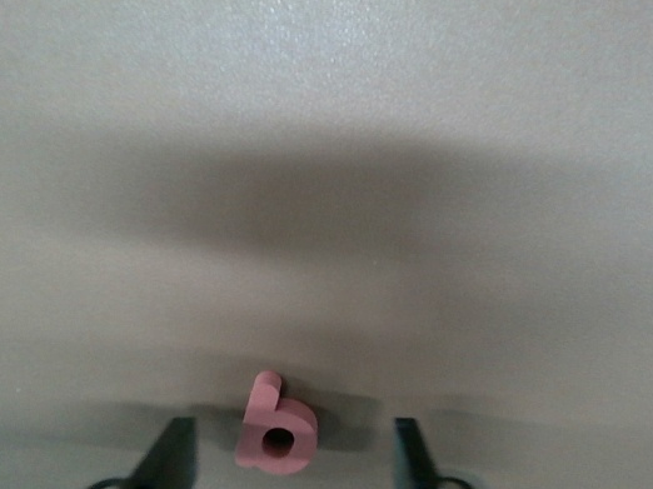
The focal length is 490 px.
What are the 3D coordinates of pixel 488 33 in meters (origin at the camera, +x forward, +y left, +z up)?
(0.131, -0.044, 0.057)

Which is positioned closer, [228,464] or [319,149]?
[319,149]

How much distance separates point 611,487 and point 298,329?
13.0 centimetres

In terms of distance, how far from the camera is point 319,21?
0.130 meters

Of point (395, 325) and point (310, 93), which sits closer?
point (310, 93)

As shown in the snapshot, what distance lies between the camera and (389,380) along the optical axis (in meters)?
0.160

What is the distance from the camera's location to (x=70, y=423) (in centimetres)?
16.3

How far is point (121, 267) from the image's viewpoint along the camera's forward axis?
0.484ft

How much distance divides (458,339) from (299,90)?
0.300 feet

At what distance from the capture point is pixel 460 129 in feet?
0.454

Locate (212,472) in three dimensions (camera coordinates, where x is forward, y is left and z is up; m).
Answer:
(0.169, 0.041, -0.081)

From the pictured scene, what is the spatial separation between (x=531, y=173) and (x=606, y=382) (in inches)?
3.08

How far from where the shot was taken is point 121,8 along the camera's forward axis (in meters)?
0.128

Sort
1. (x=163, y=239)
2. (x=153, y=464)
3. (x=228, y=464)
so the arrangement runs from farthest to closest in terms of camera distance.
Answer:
(x=228, y=464) → (x=163, y=239) → (x=153, y=464)

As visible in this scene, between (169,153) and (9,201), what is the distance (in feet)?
0.165

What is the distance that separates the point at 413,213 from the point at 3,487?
6.80 inches

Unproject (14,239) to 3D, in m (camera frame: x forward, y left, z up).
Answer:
(0.144, 0.094, 0.002)

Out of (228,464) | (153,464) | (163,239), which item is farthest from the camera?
(228,464)

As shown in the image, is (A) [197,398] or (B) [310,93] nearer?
(B) [310,93]

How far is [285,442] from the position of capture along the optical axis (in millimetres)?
163

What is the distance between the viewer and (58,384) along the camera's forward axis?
15.8 cm

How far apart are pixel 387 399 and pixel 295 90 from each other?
10.3 centimetres

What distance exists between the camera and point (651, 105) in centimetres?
13.8
